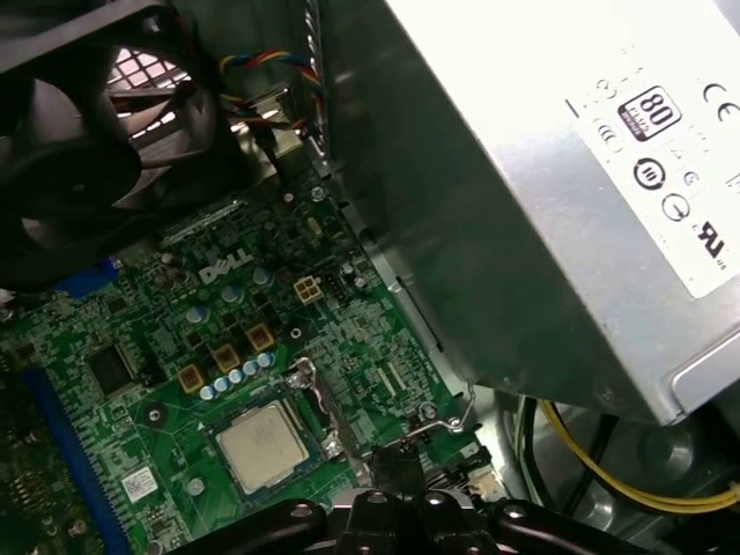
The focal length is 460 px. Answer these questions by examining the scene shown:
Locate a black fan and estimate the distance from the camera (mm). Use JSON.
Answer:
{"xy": [81, 139], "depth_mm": 118}

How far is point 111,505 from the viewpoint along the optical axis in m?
0.205

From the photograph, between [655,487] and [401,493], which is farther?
[655,487]

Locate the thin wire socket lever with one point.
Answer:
(417,433)

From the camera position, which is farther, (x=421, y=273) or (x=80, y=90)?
(x=421, y=273)

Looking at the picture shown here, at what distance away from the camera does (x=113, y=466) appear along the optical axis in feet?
0.683

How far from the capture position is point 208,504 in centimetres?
20.8

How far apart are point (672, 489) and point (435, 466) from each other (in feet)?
0.411

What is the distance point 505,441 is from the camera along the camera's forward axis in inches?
8.96

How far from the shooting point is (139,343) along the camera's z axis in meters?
0.218

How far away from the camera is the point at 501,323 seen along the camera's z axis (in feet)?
0.437

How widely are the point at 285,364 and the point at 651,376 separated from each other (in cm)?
16.6

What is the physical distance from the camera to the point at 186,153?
0.162 metres

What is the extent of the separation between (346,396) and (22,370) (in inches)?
5.76

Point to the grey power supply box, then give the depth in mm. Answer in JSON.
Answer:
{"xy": [520, 174], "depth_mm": 89}

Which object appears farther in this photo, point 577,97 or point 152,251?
point 152,251

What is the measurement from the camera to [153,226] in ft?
0.585

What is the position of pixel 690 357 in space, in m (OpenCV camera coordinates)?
(0.060, 0.014, 0.085)

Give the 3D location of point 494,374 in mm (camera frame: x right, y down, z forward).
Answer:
(46, 34, 169)

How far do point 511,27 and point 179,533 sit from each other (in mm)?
232
